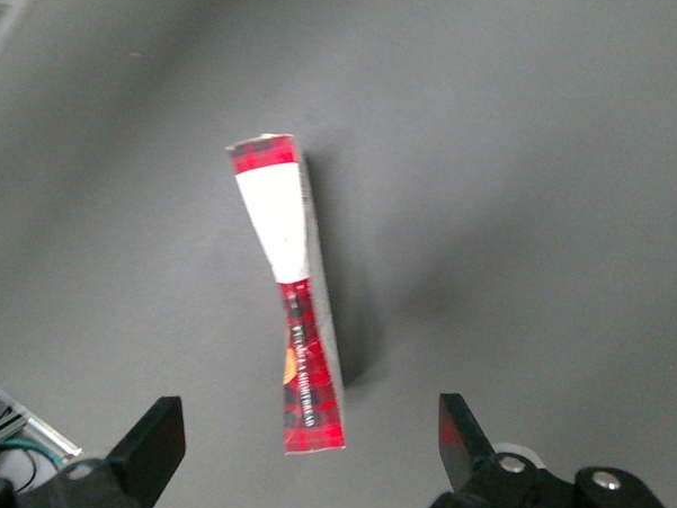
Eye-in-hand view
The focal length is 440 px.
### Let me know the depth of point (x=505, y=233). Roughly is fine.
38 cm from the camera.

### Please identify which of point (x=295, y=444) and point (x=136, y=279) is nearest the camera.
Should be point (x=295, y=444).

### Depth check: which is nearer the camera, point (x=171, y=403) or point (x=171, y=30)?
Point (x=171, y=403) is nearer the lens.

### Guess how far point (x=399, y=431) is from the lens. Roughly is fine.
The depth is 40 cm.

### Give me the range from the camera to point (x=268, y=278). Roughly is fine.
Point (x=268, y=278) sits about 39 cm away.

